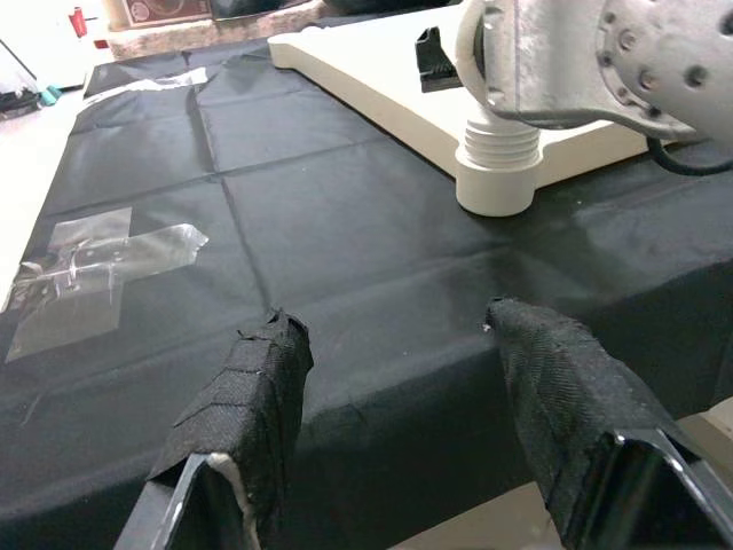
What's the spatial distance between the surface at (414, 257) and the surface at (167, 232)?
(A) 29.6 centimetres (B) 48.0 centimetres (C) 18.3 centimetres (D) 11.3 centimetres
(C) 18.3 centimetres
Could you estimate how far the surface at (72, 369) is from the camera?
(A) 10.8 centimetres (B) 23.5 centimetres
(B) 23.5 centimetres
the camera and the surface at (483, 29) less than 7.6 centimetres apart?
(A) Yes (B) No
(B) No
